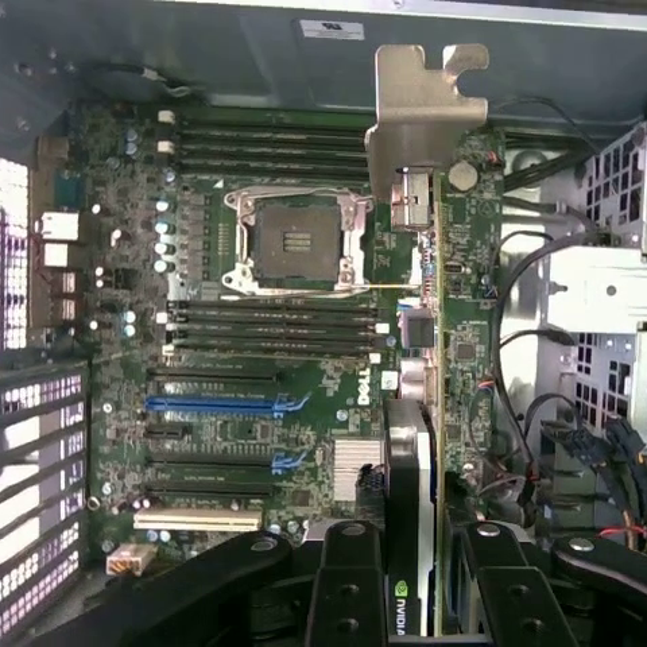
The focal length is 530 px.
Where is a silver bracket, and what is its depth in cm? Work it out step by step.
Pixel: (604, 289)
Endpoints: (619, 334), (622, 248)
Span in pixels = √((622 - 619)² + (334 - 248)²) = 86 px
Real span ≈ 4.9 cm
Distance = focal length × real span / span in pixels = 530 × 4.9 / 86 = 30.2 cm
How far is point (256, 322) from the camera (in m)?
0.371
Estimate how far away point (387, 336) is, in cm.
37.2
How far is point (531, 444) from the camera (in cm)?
37.2
